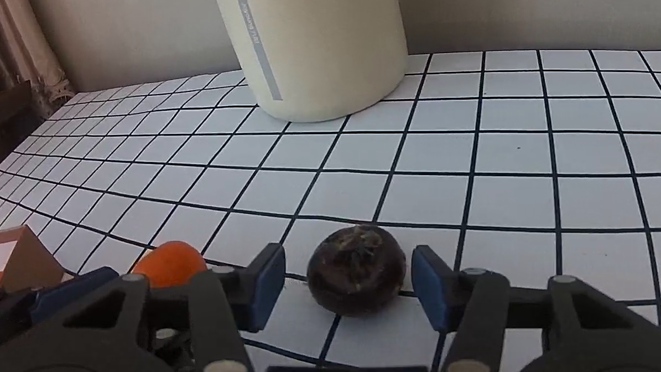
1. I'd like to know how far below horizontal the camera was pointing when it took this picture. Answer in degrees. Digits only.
39
